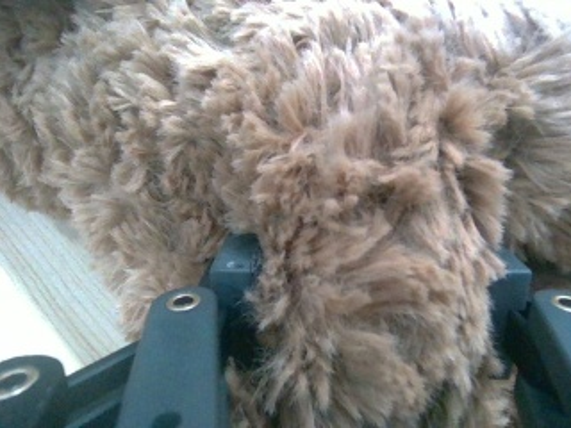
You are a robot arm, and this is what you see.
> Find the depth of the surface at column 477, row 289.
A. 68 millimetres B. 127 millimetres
A.
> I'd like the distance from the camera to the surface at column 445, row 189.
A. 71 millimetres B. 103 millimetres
A.
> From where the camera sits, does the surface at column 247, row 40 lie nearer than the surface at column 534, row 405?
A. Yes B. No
B.
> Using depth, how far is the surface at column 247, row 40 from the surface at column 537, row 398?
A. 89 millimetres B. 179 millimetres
A.
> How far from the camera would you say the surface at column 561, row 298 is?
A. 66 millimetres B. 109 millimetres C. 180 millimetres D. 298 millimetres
A.
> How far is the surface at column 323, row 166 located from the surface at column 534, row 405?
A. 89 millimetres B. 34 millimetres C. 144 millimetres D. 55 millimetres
D.
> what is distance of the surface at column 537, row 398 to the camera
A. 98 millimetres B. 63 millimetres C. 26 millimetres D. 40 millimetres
B.
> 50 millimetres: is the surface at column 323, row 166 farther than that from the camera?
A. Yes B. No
A.
